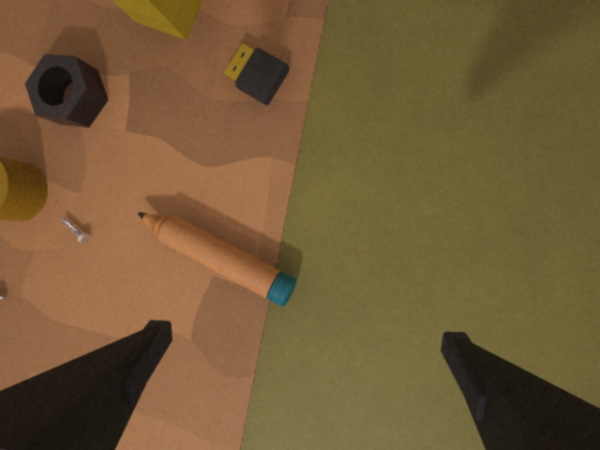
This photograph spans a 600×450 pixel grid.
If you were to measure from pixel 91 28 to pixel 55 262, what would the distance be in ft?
0.512

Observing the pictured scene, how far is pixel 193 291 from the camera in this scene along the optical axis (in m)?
0.245

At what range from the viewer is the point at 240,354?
0.238 meters

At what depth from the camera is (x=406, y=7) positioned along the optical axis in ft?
0.750

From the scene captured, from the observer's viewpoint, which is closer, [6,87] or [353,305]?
[353,305]

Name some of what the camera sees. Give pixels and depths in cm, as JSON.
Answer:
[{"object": "nut", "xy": [55, 84], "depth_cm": 25.9}, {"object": "bolt", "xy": [82, 236], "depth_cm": 25.3}, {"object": "cap", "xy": [21, 190], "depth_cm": 24.7}, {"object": "marker", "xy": [222, 258], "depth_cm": 22.4}, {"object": "plug", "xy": [257, 73], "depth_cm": 23.2}]

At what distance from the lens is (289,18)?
0.240m

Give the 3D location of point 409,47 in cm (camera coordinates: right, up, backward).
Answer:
(6.2, 10.1, -22.8)

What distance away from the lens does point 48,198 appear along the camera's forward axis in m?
0.267

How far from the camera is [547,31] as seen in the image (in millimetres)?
214

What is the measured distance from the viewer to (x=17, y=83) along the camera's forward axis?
0.902 ft

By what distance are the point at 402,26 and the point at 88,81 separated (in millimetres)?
191

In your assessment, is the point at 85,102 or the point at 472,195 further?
the point at 85,102

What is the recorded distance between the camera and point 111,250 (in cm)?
25.7

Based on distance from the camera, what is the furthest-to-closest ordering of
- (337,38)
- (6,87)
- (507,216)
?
(6,87) > (337,38) > (507,216)

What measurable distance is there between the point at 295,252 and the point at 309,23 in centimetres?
13.6

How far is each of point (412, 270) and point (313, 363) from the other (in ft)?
0.255

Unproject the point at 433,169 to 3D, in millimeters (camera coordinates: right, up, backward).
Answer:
(74, 31, -223)
